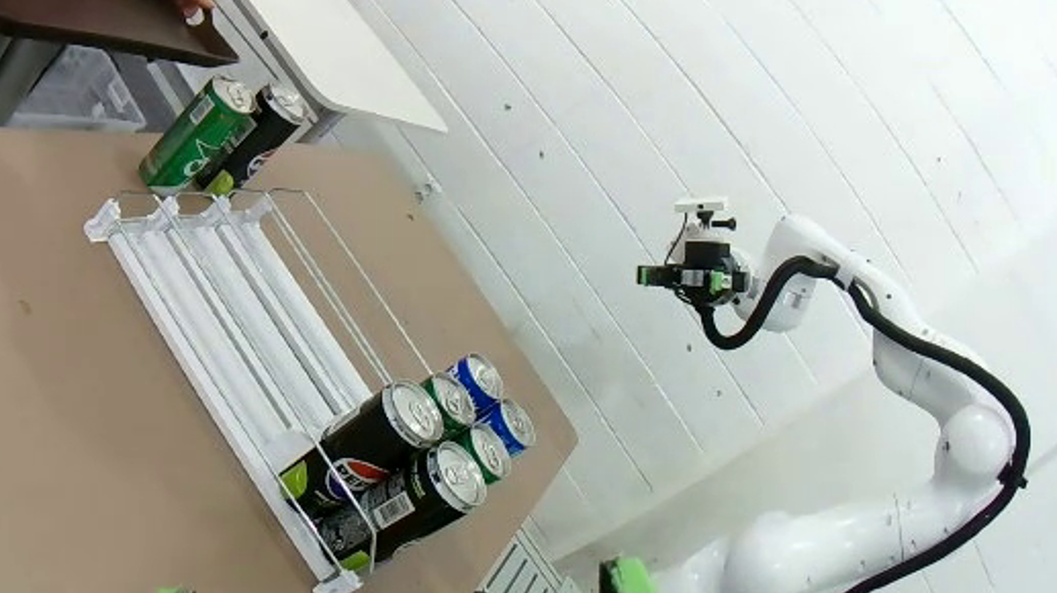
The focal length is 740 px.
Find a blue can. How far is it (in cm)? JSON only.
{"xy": [510, 422], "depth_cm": 67.1}
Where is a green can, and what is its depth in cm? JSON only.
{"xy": [213, 121], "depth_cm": 64.1}
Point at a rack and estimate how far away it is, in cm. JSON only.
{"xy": [232, 305], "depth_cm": 67.8}
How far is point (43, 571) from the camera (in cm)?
39.9
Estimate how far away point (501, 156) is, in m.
2.138
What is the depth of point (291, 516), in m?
0.583
